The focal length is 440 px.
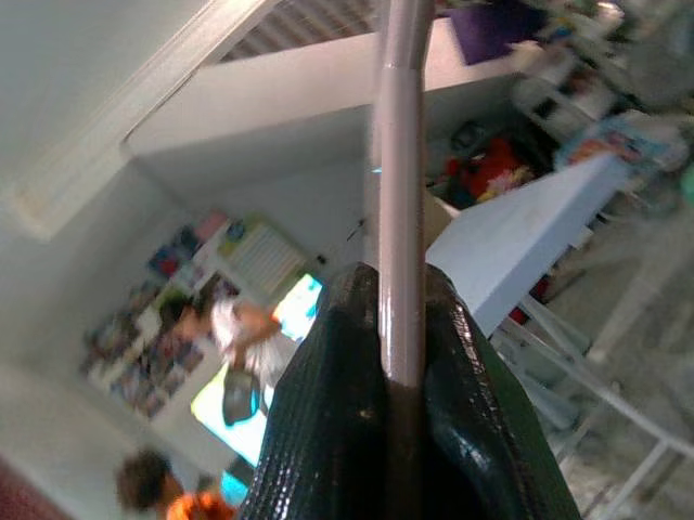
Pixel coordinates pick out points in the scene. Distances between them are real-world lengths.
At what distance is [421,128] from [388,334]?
0.115 feet

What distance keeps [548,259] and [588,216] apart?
0.100 meters

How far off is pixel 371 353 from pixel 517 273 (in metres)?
0.686

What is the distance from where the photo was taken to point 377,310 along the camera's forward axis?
74 mm

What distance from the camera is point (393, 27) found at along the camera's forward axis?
0.072m

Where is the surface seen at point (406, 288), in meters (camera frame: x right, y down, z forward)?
(0.009, 0.005, 0.068)

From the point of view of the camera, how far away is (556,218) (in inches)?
27.48

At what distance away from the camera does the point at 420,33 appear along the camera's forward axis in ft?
0.235

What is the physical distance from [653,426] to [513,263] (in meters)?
0.470

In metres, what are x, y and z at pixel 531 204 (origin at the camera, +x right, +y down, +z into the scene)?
(0.346, -0.097, 0.822)

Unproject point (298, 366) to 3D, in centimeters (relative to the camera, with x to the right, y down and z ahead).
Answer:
(-0.7, 1.6, 6.5)

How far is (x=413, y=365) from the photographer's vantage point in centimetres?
6.5

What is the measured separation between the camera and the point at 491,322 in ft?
2.276

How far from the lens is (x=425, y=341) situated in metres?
0.068

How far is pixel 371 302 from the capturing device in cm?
7.5

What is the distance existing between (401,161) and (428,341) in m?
0.029

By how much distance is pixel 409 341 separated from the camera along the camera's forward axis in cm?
6.6
